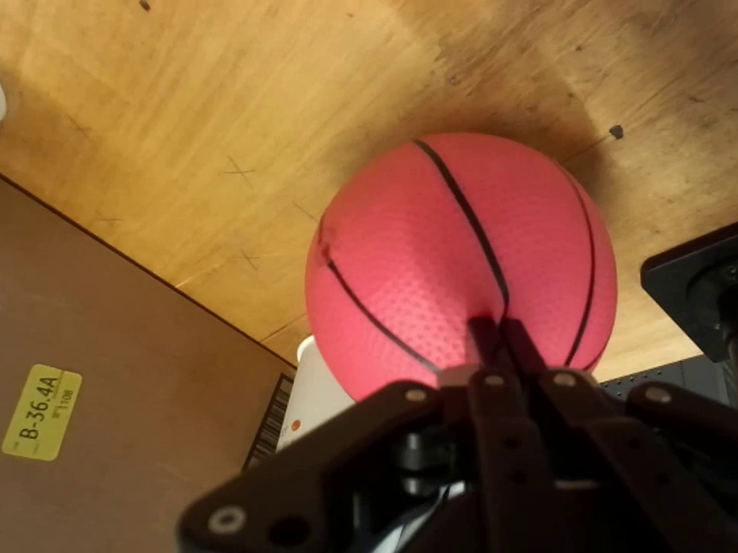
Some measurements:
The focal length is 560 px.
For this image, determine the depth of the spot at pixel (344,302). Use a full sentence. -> From the lens, the spot at pixel (344,302) is about 18 centimetres away.
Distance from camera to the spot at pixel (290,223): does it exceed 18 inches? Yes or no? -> No
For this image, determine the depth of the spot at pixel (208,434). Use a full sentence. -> The distance from the camera to the spot at pixel (208,434) is 36 centimetres.
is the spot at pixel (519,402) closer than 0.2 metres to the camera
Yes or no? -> Yes
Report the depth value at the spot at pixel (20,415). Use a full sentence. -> The camera sees the spot at pixel (20,415) at a depth of 30 centimetres.
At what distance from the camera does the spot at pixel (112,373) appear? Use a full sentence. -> The spot at pixel (112,373) is at a depth of 34 centimetres.
